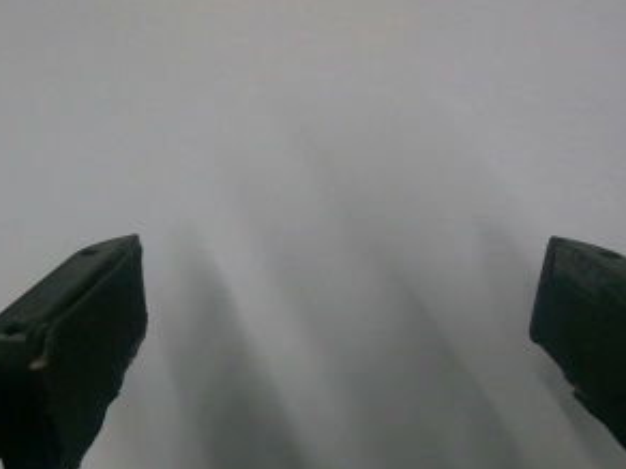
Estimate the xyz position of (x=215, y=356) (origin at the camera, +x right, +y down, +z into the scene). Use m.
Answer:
(-0.026, 0.033, 0.124)

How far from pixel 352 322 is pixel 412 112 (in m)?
0.076

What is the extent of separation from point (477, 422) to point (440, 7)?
0.493ft

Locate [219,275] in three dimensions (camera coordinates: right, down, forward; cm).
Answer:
(-2.7, 1.2, 13.4)

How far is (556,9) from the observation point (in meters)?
0.182

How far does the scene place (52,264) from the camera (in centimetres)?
13.4

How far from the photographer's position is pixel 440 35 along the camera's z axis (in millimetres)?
176

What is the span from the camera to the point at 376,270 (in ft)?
0.442

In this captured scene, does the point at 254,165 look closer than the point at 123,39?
Yes

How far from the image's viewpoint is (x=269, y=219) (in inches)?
5.56

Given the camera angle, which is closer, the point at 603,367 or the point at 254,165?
the point at 603,367

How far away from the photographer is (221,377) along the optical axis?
0.398 feet

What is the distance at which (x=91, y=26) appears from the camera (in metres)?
0.178

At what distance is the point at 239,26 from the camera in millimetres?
178

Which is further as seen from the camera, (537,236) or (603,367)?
(537,236)

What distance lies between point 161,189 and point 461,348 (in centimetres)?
10.0

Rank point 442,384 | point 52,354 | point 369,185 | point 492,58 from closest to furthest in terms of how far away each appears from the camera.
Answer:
1. point 52,354
2. point 442,384
3. point 369,185
4. point 492,58

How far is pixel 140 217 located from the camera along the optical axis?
0.141m

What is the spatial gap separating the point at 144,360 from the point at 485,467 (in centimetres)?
9.0

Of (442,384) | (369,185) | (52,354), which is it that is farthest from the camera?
(369,185)

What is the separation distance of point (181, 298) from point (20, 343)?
0.072 m

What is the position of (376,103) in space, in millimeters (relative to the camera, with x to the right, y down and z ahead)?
(21, -45, 161)

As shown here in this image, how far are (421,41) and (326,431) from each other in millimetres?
139
